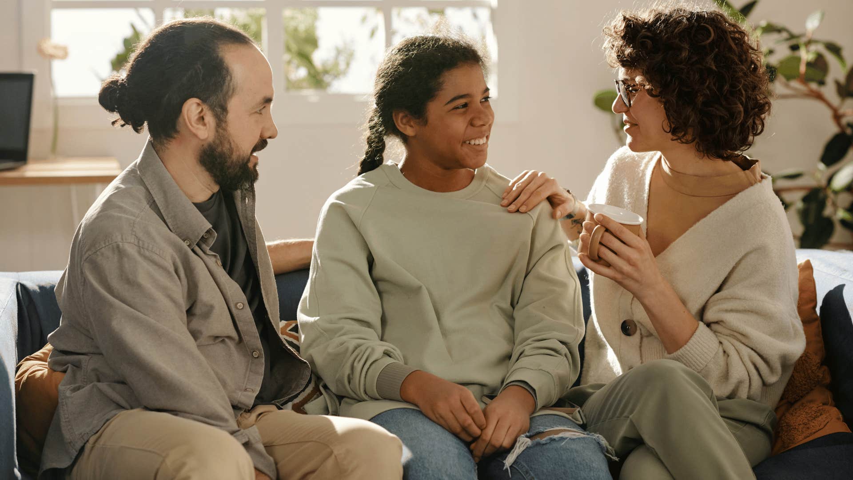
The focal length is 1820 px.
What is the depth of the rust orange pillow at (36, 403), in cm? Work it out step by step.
Edges: (49, 344), (21, 468)
True size ≈ 19.9 cm
Apparent size = sqrt((49 - 21)^2 + (468 - 344)^2) = 127 px
Depth = focal length * true size / apparent size = 1820 * 19.9 / 127 = 285.2 cm
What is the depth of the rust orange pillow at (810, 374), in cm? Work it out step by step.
Edges: (806, 259), (845, 432)
True size ≈ 29.9 cm
Apparent size = sqrt((845 - 806)^2 + (432 - 259)^2) = 177 px
Depth = focal length * true size / apparent size = 1820 * 29.9 / 177 = 307.4 cm
